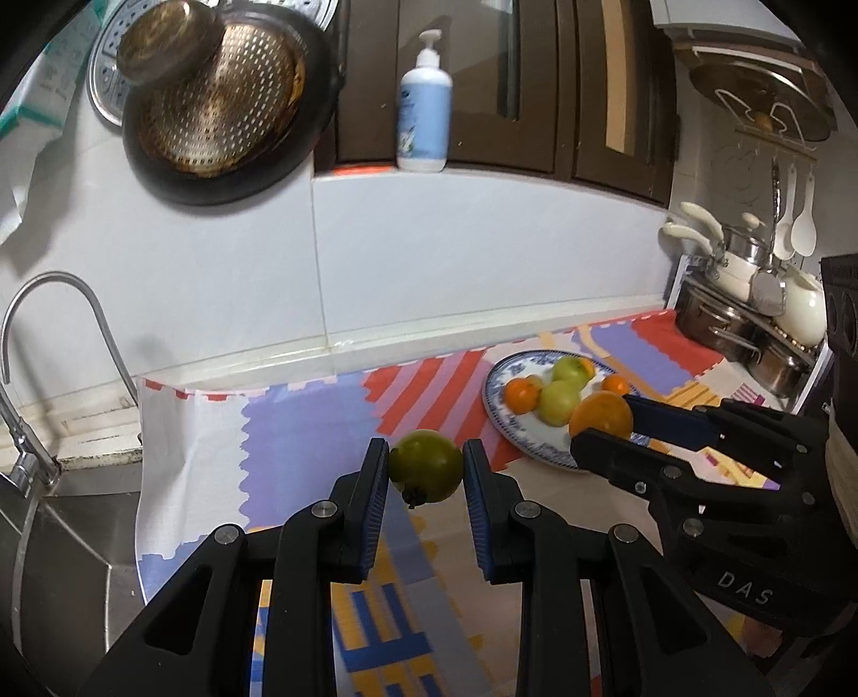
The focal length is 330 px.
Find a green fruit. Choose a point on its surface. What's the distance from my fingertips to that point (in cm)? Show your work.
Where the fingertips would meet: at (424, 450), depth ≈ 13.1 cm
Green fruit: at (426, 466), depth ≈ 11.0 cm
Ahead = object depth − fingertip depth = 11.0 − 13.1 = -2.1 cm
Right of the fingertips ≈ 0.1 cm
Down from the fingertips ≈ 0.0 cm
Distance = √(ahead² + right² + down²) = √((-2.1)² + 0.1² + 0.0²) = 2.1 cm
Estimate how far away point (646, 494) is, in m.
0.084
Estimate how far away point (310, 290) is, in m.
0.352
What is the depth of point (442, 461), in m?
0.111
